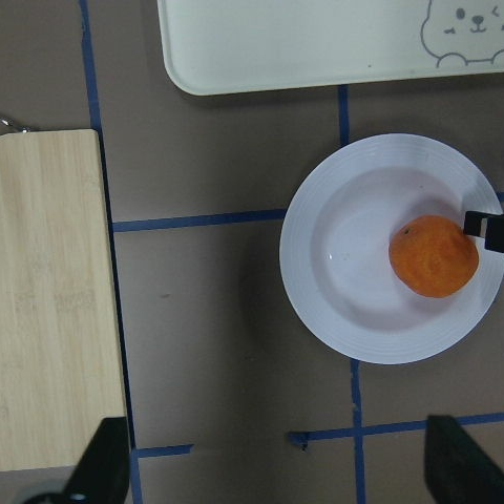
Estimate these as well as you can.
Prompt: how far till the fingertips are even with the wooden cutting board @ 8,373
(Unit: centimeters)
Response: Around 30.7 centimeters forward.

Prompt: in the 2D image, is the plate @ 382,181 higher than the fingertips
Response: Yep.

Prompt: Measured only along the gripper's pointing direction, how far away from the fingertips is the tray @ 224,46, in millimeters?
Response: Roughly 327 millimeters ahead of the tips.

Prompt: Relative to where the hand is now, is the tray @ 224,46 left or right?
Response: Pretty sure it's left.

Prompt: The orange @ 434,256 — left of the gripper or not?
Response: Nope

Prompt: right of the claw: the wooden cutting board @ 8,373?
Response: Nope

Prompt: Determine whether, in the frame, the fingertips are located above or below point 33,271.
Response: The fingertips appear below point 33,271 in the frame.

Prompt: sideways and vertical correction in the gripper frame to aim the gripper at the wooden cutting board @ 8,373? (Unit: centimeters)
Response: Go 23.7 centimeters left and 9.5 centimeters down.

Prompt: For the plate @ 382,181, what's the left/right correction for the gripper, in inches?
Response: Maybe 5.0 inches right.

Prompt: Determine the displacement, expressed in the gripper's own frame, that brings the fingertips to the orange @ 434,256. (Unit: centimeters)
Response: You'd move 16.1 centimeters right, 2.4 centimeters up and 27.6 centimeters forward.

